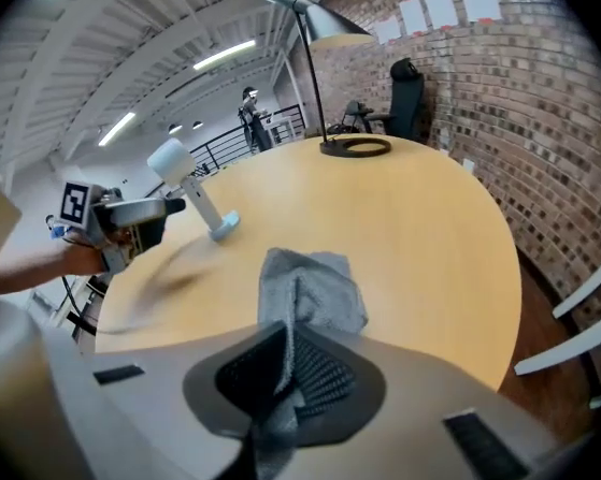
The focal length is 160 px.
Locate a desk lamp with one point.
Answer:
(316, 30)

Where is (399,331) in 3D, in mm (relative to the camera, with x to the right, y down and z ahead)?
(78, 71, 107)

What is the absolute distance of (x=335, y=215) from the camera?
0.225 metres

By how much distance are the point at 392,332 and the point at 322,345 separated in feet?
0.217

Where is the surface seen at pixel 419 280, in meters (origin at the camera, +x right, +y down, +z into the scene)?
(0.109, 0.037, 0.129)

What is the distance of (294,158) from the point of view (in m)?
0.471

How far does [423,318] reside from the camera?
107mm

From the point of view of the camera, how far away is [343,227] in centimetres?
20.4

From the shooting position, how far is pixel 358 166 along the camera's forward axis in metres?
0.315

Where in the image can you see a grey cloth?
[314, 287]

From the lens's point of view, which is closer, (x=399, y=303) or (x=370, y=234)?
(x=399, y=303)

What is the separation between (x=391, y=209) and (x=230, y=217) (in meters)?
0.273

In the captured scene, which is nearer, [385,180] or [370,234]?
[370,234]

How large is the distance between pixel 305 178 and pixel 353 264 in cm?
23.6

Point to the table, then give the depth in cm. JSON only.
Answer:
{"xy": [431, 234], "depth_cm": 15.7}

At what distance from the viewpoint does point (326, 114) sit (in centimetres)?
276.9

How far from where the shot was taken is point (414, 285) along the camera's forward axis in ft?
0.419

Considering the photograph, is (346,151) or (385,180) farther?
(346,151)

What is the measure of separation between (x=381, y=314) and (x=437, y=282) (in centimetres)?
6.0

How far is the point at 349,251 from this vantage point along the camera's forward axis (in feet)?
0.573
